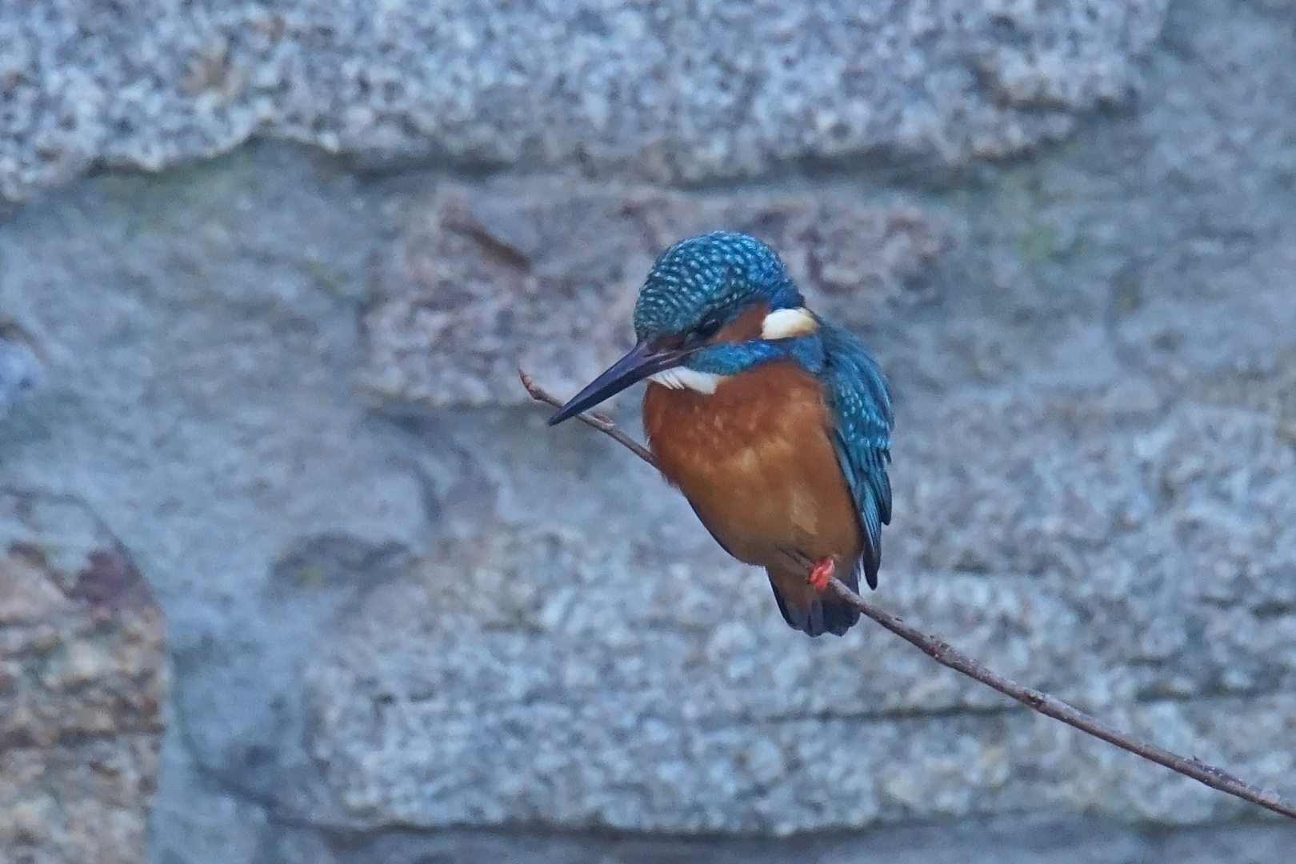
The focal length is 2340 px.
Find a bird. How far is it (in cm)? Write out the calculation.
Position in the image: (762, 422)
Edges: (673, 246), (856, 619)
Apparent span = √((856 - 673)² + (619 - 246)²) = 415 px
True span ≈ 12.3 cm
Distance from the camera = focal length · true span / apparent span = 2340 · 12.3 / 415 = 69.4 cm
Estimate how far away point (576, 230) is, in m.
0.73
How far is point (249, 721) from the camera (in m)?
0.73
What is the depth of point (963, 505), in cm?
74.2
